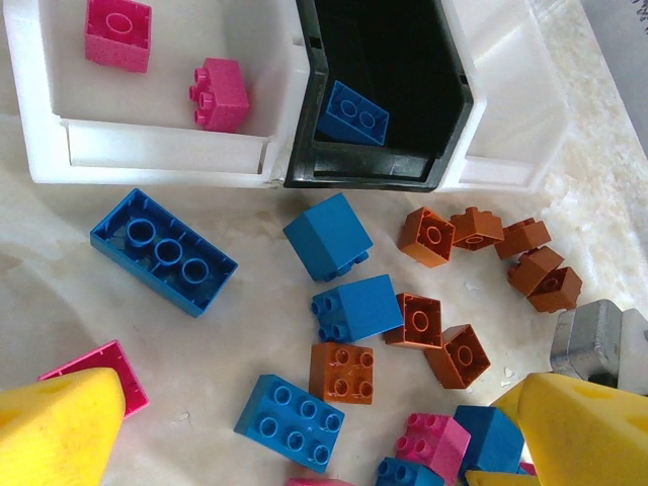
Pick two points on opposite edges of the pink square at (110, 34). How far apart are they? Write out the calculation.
Actual size ≈ 3.3 cm
Endpoints: (85, 34), (150, 36)
Size in the image = √((150 - 85)² + (36 - 34)²) = 65 px
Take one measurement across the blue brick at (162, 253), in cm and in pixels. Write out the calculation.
Actual size ≈ 6.3 cm
Endpoints: (111, 214), (216, 294)
Size in the image = √((216 - 111)² + (294 - 214)²) = 132 px
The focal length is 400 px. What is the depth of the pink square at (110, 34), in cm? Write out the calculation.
Distance = focal length · actual size / size in the image = 400 · 3.3 / 65 = 20.3 cm
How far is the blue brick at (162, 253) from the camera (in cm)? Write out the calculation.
Distance = focal length · actual size / size in the image = 400 · 6.3 / 132 = 19.1 cm
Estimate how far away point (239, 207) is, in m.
0.244
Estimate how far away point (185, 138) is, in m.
0.193
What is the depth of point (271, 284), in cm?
23.9
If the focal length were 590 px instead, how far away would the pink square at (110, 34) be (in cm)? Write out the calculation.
Distance = focal length · actual size / size in the image = 590 · 3.3 / 65 = 30.0 cm
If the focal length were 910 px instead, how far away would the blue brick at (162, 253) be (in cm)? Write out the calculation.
Distance = focal length · actual size / size in the image = 910 · 6.3 / 132 = 43.4 cm
